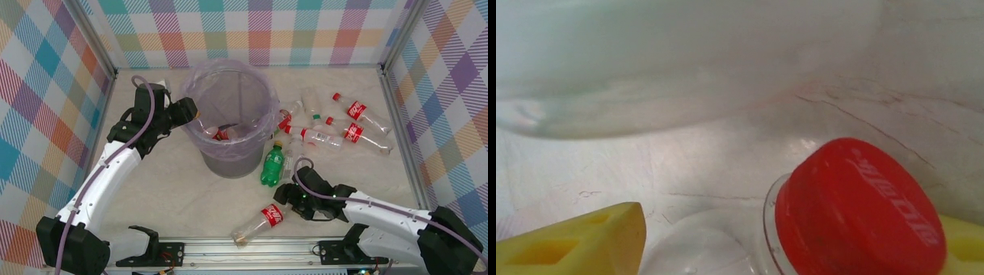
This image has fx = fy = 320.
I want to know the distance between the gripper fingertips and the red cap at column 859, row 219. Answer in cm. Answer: 4.2 cm away.
